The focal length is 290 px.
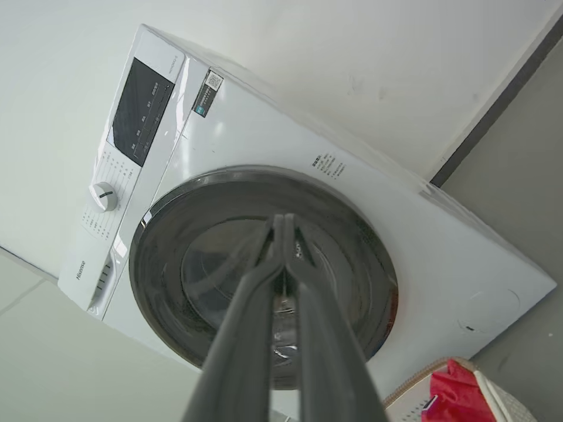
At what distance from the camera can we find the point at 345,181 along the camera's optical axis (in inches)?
18.12

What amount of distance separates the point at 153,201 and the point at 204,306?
9.83 inches

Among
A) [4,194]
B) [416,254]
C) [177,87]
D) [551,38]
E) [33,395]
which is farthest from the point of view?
[4,194]

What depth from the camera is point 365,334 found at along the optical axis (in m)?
0.52

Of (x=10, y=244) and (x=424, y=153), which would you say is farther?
(x=10, y=244)

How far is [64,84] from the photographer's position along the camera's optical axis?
3.525ft

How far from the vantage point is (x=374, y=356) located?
60.3 cm

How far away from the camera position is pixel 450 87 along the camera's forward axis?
0.93m

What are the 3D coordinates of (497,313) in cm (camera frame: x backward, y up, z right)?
(-54.0, -19.5, 40.8)

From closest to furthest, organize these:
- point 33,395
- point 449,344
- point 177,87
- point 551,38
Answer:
1. point 177,87
2. point 449,344
3. point 551,38
4. point 33,395

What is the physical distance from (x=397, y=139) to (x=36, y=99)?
1.40 m

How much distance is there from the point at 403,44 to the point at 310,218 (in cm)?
77.8

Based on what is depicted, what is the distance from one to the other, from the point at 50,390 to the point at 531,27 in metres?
2.07

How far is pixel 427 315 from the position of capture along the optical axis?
1.810ft

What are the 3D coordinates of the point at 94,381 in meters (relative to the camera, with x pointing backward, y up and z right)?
(-1.163, -0.700, -0.768)

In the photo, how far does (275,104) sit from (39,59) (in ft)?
3.81

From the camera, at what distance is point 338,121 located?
3.339ft

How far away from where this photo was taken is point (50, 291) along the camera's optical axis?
1383 mm

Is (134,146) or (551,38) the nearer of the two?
(134,146)

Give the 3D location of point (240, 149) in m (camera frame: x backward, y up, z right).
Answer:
(-0.459, 0.099, -0.066)

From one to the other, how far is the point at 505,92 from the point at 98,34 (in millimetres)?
1393

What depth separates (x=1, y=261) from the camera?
1385mm

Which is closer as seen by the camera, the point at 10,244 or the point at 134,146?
the point at 134,146
